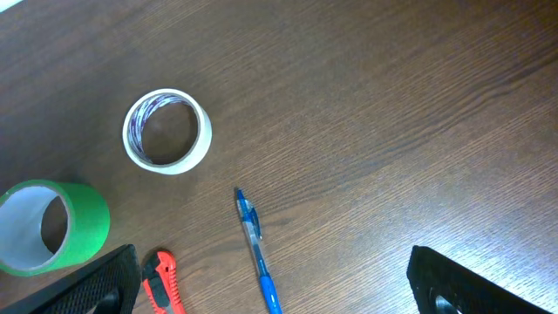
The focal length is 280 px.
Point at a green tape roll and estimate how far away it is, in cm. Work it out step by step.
Pixel: (87, 231)
Endpoints: (55, 181), (55, 269)
Size in pixels = 269 - 181 = 88 px
True size: about 8.2 cm
Distance from the camera = focal length * true size / size in pixels = 280 * 8.2 / 88 = 26.1 cm
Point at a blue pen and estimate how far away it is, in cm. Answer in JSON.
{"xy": [253, 240], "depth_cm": 28.8}
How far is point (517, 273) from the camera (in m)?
0.27
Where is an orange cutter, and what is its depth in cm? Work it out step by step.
Pixel: (161, 283)
Endpoints: (145, 288), (176, 281)
Size in pixels = sqrt((176 - 145)^2 + (288 - 281)^2) = 32 px
True size: about 3.3 cm
Distance from the camera = focal length * true size / size in pixels = 280 * 3.3 / 32 = 28.9 cm
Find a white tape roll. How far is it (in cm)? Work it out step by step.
Pixel: (174, 161)
Endpoints: (135, 102), (197, 163)
Size in pixels = sqrt((197 - 135)^2 + (163 - 102)^2) = 87 px
True size: about 9.4 cm
Distance from the camera = focal length * true size / size in pixels = 280 * 9.4 / 87 = 30.3 cm
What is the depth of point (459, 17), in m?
0.32
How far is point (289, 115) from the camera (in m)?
0.31
